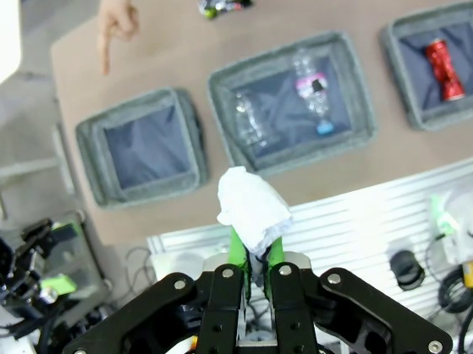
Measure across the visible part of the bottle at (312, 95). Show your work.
Real size: about 17.2 cm
Opposite edges: (304, 49), (319, 135)
Apparent size = sqrt((319 - 304)^2 + (135 - 49)^2) = 87 px
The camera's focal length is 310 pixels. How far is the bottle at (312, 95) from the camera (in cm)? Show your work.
Distance = focal length * real size / apparent size = 310 * 17.2 / 87 = 61.3 cm
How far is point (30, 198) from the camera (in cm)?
194.1
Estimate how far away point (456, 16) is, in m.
0.512
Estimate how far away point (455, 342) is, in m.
0.653
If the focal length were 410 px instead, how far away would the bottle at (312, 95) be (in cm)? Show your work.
Distance = focal length * real size / apparent size = 410 * 17.2 / 87 = 81.1 cm
